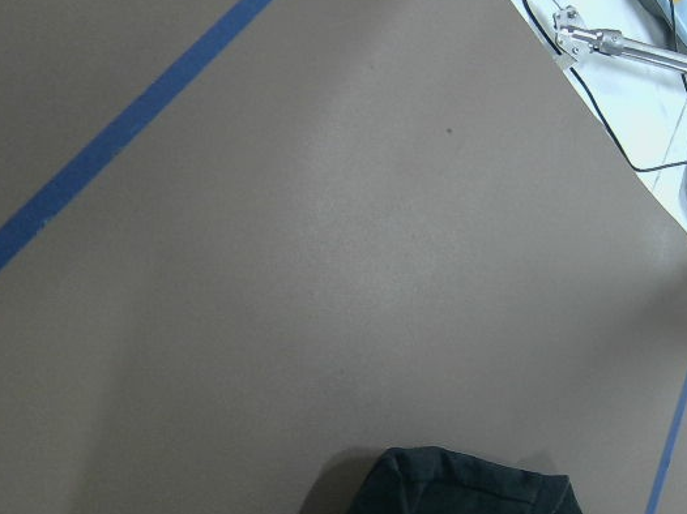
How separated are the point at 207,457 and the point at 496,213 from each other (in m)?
0.22

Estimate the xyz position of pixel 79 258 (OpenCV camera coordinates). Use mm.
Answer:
(-100, 1, 233)

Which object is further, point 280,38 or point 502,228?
point 502,228

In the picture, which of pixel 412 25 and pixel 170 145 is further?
pixel 412 25

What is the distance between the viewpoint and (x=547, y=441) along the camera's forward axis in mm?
357

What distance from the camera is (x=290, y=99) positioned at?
295 millimetres

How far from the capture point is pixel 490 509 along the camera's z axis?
0.32 metres

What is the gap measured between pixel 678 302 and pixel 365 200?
0.29 m

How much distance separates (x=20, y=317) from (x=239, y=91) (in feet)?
0.44

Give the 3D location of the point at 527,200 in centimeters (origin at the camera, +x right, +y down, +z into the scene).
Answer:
(11.5, -3.6, 37.9)

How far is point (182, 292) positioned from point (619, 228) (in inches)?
12.51

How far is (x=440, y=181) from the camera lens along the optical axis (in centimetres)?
34.1

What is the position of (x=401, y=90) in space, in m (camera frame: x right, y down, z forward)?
(0.032, -0.091, 0.335)

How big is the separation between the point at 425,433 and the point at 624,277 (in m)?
0.21

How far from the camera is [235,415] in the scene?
256mm

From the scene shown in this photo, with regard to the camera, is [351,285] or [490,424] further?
[490,424]

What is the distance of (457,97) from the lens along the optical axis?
35.8 cm

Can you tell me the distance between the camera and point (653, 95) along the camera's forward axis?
0.69 metres

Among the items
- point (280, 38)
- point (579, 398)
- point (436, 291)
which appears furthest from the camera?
point (579, 398)

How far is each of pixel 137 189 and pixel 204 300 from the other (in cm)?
5.2

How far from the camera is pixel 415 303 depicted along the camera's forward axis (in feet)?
1.04

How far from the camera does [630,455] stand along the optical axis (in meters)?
0.40

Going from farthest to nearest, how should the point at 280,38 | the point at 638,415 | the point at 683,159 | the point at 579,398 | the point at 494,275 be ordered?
1. the point at 683,159
2. the point at 638,415
3. the point at 579,398
4. the point at 494,275
5. the point at 280,38
